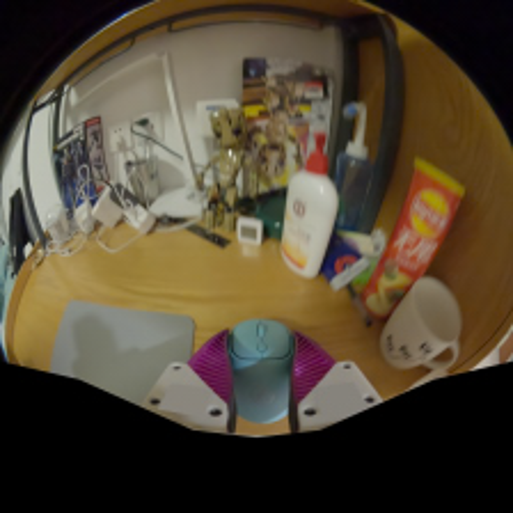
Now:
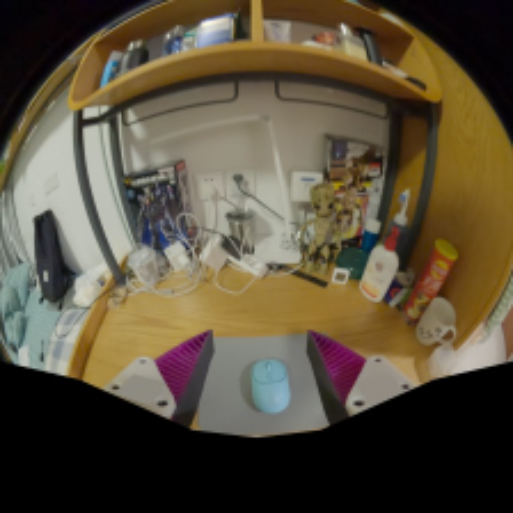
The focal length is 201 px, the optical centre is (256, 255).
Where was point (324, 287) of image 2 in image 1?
[223, 247]
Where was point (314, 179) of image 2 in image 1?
[224, 106]
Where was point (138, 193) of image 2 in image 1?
[60, 155]
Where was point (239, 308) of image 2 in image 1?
[106, 268]
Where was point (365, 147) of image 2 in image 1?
[295, 63]
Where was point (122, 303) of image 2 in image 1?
[39, 265]
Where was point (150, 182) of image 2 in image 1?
[67, 142]
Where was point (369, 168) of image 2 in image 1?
[305, 87]
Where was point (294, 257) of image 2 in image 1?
[195, 208]
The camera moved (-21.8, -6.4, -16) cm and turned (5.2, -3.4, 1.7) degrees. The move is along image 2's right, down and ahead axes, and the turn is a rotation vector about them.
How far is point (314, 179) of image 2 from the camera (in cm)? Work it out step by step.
Match in image 1: (224, 106)
Lens distortion: too large to triangulate
Estimated depth ≈ 52.1 cm
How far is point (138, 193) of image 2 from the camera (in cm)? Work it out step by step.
Match in image 1: (60, 155)
Lens distortion: too large to triangulate
Estimated depth ≈ 49.9 cm
